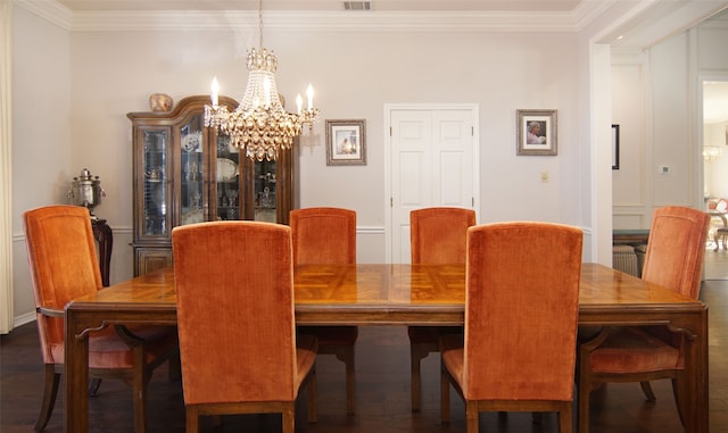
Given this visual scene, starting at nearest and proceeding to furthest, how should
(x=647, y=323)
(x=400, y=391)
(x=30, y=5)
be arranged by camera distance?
(x=647, y=323)
(x=400, y=391)
(x=30, y=5)

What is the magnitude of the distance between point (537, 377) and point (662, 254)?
3.18 ft

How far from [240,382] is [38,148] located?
11.9ft

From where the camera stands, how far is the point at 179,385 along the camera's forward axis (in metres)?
2.42

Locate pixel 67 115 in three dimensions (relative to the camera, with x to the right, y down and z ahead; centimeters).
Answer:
(-288, -98, 414)

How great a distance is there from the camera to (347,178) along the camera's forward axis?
4195mm

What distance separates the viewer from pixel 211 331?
1.41 metres

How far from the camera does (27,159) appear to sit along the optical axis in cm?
368

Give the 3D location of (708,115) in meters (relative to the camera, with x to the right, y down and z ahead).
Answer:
(7.20, -2.12, 8.92)

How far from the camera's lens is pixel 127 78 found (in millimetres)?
4172

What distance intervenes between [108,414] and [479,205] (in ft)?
11.1

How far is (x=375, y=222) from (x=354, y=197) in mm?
327

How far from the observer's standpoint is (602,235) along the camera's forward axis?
386 centimetres

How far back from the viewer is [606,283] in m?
1.86

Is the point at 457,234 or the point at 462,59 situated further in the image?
the point at 462,59

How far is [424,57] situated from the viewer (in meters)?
4.15

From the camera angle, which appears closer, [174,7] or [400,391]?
[400,391]

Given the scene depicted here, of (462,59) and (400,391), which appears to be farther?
(462,59)

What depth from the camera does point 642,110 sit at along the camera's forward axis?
4.87 metres

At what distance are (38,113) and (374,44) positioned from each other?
10.2 ft

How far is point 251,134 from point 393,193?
6.13 feet

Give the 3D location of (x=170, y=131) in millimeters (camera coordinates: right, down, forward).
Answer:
(-1727, -759, 3795)

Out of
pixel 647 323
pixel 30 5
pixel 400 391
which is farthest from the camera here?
pixel 30 5
